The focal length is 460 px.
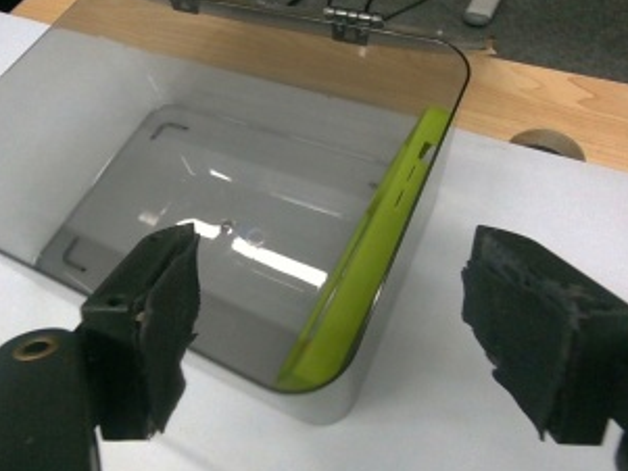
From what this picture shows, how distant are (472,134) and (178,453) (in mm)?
260

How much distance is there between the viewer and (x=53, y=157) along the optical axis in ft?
0.915

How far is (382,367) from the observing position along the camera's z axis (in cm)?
23.7

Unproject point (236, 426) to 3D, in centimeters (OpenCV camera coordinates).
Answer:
(-4.0, 9.8, 23.0)

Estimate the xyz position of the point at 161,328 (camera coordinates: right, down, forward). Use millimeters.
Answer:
(-26, 16, 75)

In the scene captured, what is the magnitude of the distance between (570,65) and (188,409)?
1202 mm

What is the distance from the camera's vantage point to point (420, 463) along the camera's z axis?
8.47 inches

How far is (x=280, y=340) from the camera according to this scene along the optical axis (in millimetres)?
249

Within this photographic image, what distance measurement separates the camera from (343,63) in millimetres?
251

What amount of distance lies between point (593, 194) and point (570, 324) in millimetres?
244

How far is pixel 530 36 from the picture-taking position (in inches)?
45.56

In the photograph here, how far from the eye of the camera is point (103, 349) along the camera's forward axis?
0.068 meters

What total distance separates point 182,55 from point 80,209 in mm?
128

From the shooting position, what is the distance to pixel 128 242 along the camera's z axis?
290mm

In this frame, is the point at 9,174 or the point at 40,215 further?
the point at 40,215

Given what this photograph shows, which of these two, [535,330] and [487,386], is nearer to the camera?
[535,330]

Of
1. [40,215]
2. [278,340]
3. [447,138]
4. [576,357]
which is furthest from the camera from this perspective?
[40,215]

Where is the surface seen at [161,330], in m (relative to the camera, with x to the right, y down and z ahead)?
(-0.026, 0.016, 0.076)

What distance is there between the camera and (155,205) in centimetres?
30.2

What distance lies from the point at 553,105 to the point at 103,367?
0.355m

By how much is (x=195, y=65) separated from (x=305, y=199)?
0.123m

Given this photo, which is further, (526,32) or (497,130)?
(526,32)

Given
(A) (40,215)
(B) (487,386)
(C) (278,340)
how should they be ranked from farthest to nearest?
(A) (40,215)
(C) (278,340)
(B) (487,386)
